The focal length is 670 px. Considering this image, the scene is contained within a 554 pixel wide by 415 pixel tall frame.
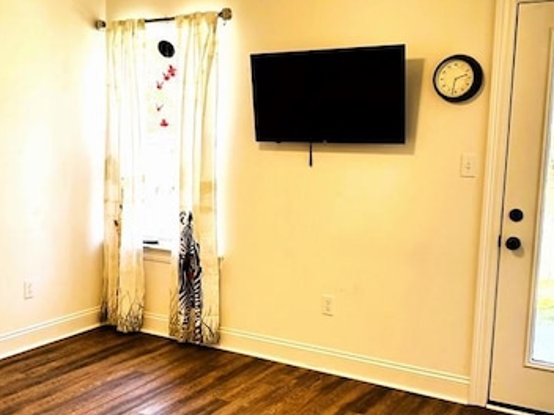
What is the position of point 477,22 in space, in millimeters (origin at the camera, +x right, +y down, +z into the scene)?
(1024, -954, 3624)

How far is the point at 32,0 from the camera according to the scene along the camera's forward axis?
412 cm

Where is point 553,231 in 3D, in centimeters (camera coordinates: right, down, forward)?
(137, 13, 354)

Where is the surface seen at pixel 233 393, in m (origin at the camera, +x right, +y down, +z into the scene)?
(-0.25, 1.05, 3.72)

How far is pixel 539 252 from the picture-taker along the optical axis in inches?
140

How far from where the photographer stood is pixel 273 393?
375 centimetres

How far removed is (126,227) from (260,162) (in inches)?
44.2

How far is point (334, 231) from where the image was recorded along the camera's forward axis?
4074 mm

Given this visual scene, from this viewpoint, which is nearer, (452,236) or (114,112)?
(452,236)

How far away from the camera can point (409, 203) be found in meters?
3.86

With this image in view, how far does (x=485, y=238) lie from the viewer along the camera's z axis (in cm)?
366

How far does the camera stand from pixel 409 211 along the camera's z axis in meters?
3.86

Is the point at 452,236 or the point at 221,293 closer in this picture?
the point at 452,236

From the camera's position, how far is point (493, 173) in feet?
11.9

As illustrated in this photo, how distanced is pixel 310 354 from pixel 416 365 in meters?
0.65

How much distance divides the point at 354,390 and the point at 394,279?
680mm

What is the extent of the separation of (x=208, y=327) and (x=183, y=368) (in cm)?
44

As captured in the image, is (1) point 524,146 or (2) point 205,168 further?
(2) point 205,168

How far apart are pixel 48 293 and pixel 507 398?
9.53 feet

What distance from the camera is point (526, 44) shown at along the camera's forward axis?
351 centimetres

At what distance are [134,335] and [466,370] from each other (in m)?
2.24
